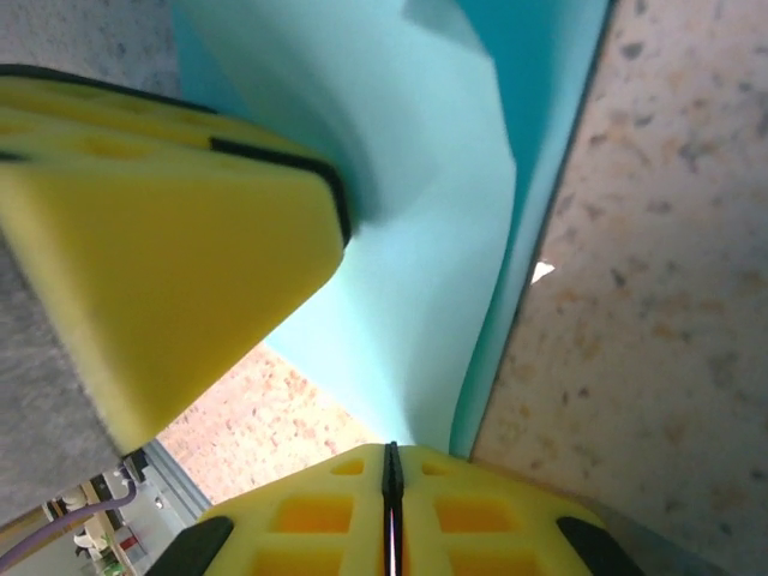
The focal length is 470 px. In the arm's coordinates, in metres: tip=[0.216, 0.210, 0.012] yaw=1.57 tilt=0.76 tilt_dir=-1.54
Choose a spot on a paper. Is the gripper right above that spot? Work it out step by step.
Paper: at (353, 81)
Going straight down, the gripper lands at: (415, 448)
Gap right in the image ~ -0.012 m
Gap up in the image ~ 0.070 m
Image right, in the arm's axes = (cos(yaw), sin(yaw)) = (cos(1.57), sin(1.57)) = (0.001, 1.000)
Image up, in the arm's axes = (-sin(yaw), cos(yaw)) = (-1.000, 0.001)
Move = gap right * image right + gap up * image up = -0.012 * (0.001, 1.000) + 0.070 * (-1.000, 0.001) = (-0.070, -0.012) m
New position = tip + move = (0.216, 0.210) + (-0.070, -0.012) = (0.146, 0.198) m
Distance to move = sqrt((-0.070)**2 + (-0.012)**2) = 0.071 m
Lined up (within 0.02 m)? 0.071 >= 0.02, so no
